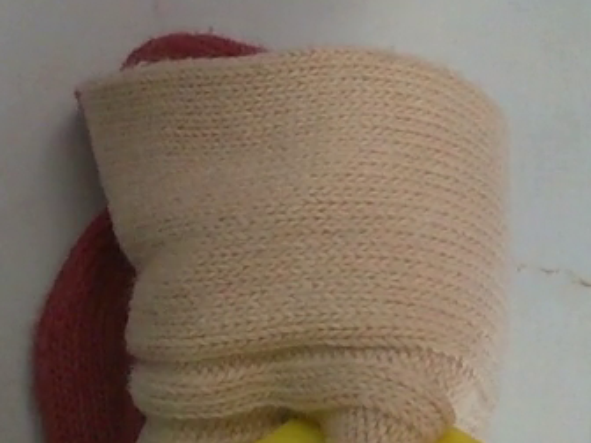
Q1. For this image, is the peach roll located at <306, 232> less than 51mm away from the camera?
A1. no

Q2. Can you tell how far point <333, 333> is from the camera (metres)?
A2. roughly 0.079m

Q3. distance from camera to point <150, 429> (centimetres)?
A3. roughly 9.1cm

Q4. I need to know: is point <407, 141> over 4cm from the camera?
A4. yes

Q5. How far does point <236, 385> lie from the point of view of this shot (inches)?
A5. roughly 3.2in

